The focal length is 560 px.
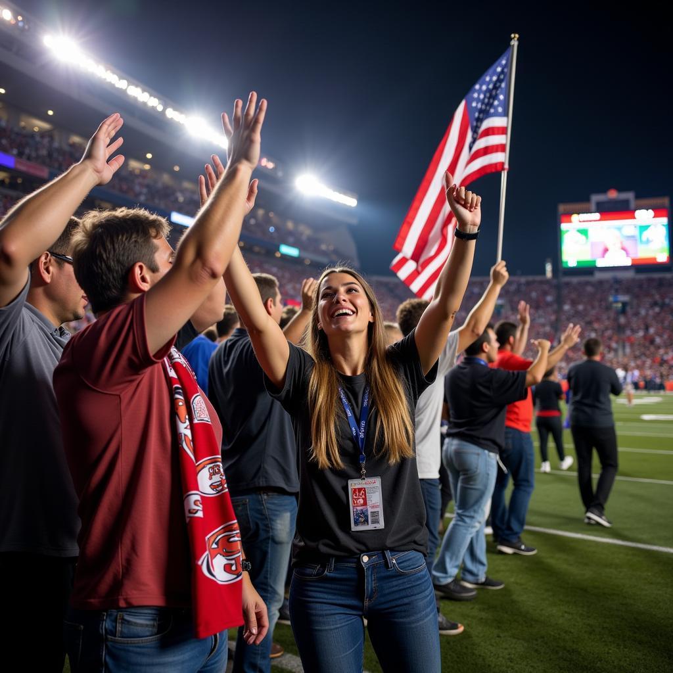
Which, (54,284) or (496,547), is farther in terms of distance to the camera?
(496,547)

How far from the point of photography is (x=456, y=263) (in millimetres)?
2496

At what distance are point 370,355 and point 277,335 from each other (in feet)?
1.58

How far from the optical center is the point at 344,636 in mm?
2100

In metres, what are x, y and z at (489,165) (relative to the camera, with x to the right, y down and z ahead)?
(1.66, -1.85, 6.02)

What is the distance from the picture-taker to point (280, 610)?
4.70 metres

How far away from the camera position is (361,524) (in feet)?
7.09

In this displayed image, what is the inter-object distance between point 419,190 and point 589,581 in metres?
4.70

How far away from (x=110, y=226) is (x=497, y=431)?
436 centimetres

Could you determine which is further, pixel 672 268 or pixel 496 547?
pixel 672 268

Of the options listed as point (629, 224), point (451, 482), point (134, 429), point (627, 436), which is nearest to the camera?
point (134, 429)

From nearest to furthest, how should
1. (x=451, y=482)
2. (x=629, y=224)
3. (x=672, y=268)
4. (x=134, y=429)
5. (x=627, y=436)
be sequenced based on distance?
(x=134, y=429) < (x=451, y=482) < (x=627, y=436) < (x=629, y=224) < (x=672, y=268)

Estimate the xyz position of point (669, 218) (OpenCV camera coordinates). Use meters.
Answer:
(21.39, -7.58, 35.75)

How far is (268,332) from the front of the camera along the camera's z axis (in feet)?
7.46

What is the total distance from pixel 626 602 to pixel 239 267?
461 centimetres

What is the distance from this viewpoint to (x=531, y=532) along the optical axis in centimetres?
715

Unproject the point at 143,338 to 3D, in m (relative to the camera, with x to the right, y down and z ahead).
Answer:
(-0.51, 0.01, 1.47)

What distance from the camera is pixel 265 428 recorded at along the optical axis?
11.6 ft

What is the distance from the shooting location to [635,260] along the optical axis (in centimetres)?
3562

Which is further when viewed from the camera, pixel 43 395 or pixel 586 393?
pixel 586 393

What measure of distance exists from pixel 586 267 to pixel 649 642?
3522 centimetres

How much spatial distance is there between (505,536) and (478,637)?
92.8 inches

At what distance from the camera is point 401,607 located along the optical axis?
2113 mm
